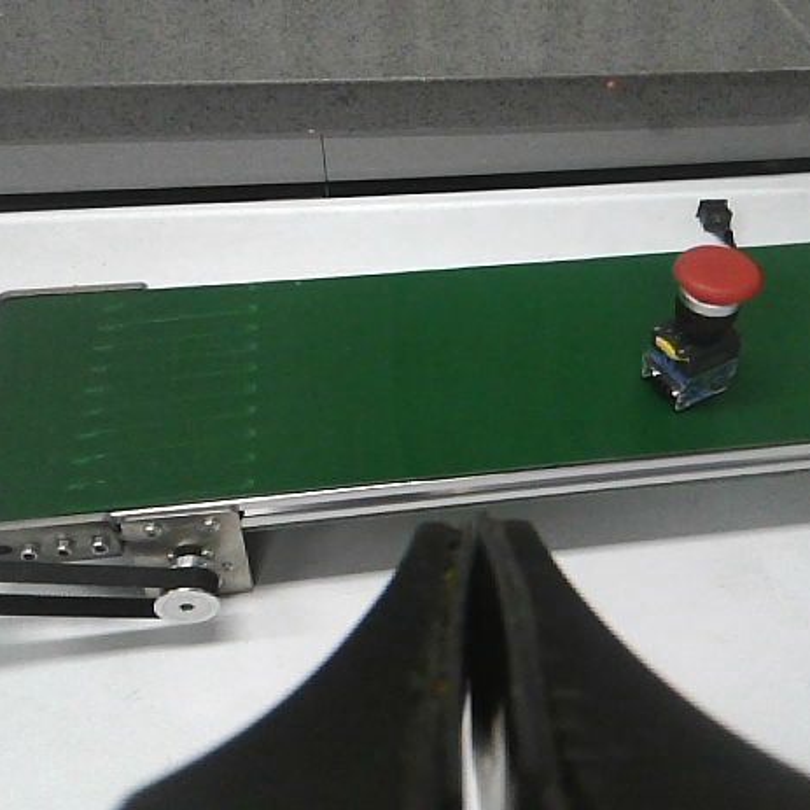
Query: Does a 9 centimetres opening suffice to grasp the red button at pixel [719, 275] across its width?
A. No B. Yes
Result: B.
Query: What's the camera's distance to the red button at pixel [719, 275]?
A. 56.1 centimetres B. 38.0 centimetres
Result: B.
